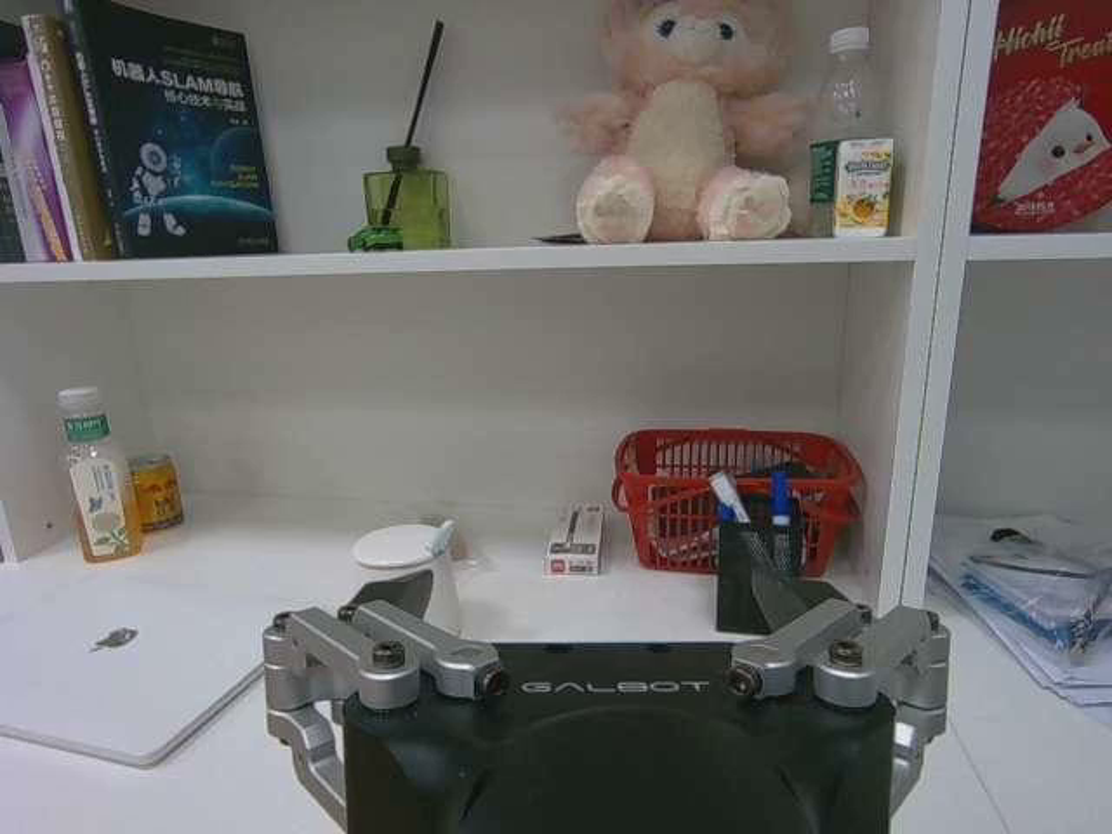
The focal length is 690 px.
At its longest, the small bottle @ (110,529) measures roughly 20 centimeters.
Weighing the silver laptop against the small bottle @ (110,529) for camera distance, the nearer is the silver laptop.
